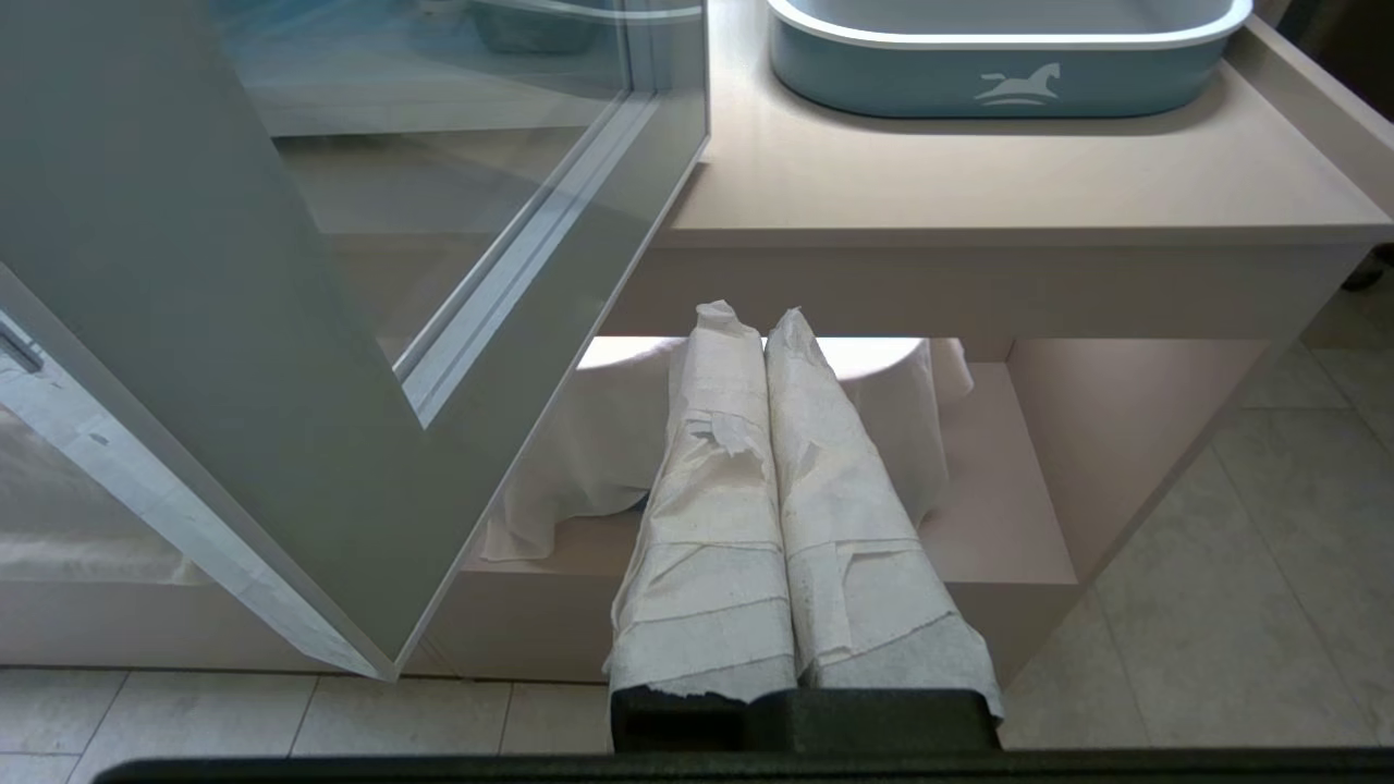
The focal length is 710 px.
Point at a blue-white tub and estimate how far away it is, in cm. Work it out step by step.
Position in the image: (1009, 54)
Opposite edges: (769, 59), (1221, 59)
Size in pixels = 1221 − 769 = 452 px
Physical size ≈ 32.0 cm
Distance from the camera = focal length × physical size / size in pixels = 710 × 32.0 / 452 = 50.3 cm
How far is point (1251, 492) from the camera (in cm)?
131.6
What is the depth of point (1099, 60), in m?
0.476
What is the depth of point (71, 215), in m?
0.126
